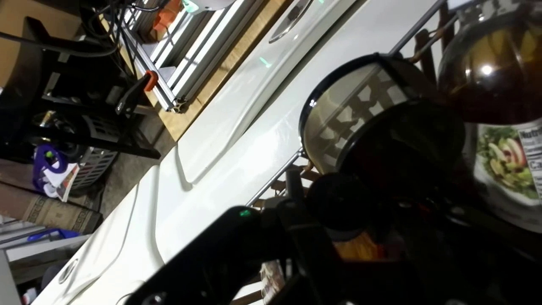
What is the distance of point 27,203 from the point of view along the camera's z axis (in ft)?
6.079

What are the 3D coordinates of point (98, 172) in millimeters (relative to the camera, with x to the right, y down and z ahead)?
(-1109, 114, 1971)

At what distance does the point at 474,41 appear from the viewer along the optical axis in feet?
0.516

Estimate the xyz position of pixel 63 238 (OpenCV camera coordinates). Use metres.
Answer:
(-1.378, 0.549, 2.039)

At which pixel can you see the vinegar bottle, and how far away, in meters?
(497, 101), 0.150 meters

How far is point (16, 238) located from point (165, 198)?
6.813ft

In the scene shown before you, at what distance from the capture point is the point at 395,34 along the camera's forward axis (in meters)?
0.285

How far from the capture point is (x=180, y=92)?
0.615 metres

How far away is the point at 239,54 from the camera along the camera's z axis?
593mm

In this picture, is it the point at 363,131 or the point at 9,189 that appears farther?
the point at 9,189

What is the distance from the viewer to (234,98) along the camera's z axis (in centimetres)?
44.1

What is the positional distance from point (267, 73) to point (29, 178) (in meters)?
2.135

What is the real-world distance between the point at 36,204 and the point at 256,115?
6.760 feet

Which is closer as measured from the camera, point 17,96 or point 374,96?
point 374,96

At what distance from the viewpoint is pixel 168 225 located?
44.3cm

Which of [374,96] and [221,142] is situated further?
[221,142]

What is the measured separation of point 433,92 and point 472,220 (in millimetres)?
78

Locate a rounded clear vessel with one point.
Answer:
[335, 131]

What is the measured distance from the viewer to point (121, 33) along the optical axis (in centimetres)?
72.2
